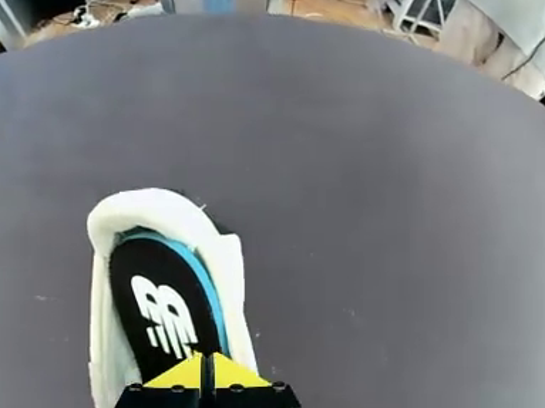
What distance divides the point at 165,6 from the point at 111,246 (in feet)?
2.608

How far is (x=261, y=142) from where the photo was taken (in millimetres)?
265

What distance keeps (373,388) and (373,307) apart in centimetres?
7.0

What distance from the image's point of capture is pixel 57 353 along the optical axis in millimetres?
175

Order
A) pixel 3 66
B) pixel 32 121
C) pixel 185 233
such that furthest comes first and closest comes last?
1. pixel 3 66
2. pixel 32 121
3. pixel 185 233

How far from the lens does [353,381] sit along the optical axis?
20.8cm

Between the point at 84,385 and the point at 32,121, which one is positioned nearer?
the point at 84,385

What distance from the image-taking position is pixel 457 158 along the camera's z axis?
0.303 meters

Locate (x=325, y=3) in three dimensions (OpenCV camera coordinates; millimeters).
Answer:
(391, -1234, 1548)

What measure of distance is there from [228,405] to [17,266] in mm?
248

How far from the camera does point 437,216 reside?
271mm

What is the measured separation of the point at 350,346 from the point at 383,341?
3.1cm

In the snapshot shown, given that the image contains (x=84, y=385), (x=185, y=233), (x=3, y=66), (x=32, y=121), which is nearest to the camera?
(x=185, y=233)

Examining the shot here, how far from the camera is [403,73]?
33.6 centimetres

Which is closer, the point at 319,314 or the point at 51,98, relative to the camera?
the point at 319,314

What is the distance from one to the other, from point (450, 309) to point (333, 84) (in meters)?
0.253

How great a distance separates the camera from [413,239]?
0.258 m

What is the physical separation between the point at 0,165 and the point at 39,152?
0.180 ft

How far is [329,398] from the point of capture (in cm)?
20.0

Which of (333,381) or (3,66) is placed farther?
(3,66)

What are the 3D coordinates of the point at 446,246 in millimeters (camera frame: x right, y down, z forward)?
(175, 35, 262)

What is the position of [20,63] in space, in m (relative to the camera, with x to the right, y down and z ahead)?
(-0.326, -0.214, 0.273)

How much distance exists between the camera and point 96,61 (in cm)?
28.0
